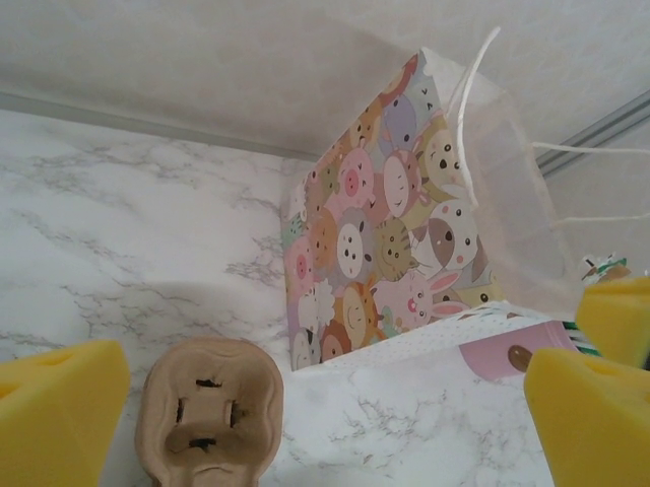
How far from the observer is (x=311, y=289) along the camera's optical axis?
41.9cm

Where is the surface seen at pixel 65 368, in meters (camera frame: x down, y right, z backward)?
(0.025, -0.050, -0.076)

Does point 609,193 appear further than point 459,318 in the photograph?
Yes

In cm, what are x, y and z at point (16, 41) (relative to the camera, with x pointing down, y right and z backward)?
(-18.3, -28.0, -36.0)

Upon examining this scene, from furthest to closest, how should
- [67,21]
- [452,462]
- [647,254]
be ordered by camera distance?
[647,254] > [452,462] > [67,21]

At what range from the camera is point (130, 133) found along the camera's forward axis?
44.9cm

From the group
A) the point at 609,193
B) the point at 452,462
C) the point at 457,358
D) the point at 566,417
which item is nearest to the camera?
the point at 566,417

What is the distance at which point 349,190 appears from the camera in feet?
1.222

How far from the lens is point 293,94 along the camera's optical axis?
483 millimetres

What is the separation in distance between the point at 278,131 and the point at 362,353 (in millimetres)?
330

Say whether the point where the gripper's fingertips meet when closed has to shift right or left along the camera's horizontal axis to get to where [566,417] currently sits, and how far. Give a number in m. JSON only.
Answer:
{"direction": "right", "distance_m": 0.048}

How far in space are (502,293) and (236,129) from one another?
41.0 centimetres

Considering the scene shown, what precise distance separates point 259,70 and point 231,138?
114 mm

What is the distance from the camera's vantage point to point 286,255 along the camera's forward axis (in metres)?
0.483

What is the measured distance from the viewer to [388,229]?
32.0cm

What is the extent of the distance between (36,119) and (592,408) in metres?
0.500

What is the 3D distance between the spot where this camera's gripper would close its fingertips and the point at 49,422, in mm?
56

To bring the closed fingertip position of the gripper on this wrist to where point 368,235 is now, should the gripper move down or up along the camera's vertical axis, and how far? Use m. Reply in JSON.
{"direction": "up", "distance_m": 0.035}

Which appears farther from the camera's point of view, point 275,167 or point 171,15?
point 275,167

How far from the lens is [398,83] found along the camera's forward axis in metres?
0.328

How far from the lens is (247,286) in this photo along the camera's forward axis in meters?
0.448

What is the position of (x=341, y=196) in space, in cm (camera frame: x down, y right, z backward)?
(-4.4, 1.7, -38.4)

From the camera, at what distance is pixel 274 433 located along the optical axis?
317 mm

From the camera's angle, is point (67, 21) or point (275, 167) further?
point (275, 167)

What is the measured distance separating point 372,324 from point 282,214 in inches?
8.95

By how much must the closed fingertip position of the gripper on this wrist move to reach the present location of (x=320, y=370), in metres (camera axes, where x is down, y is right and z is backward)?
(0.117, -0.005, -0.355)

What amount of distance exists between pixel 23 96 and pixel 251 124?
9.58 inches
